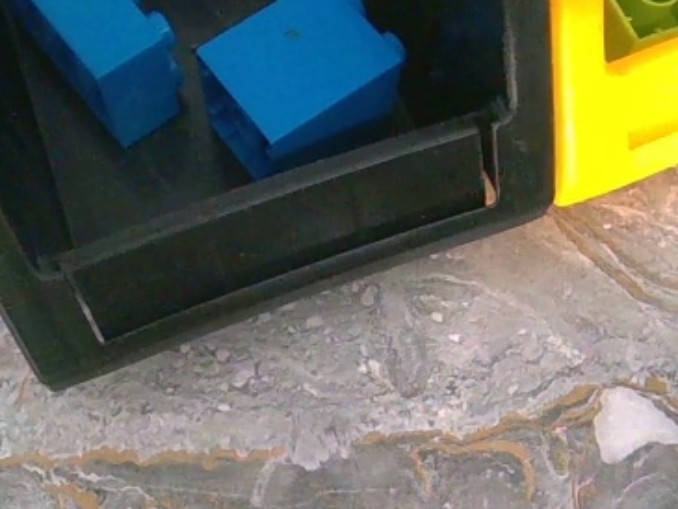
Q: Of the spot at x=405, y=75 and the spot at x=73, y=311, which one is farther from the camera?
A: The spot at x=405, y=75
Q: Point to a black bin, then give the depth in millimeters.
A: x=240, y=242, 151 mm
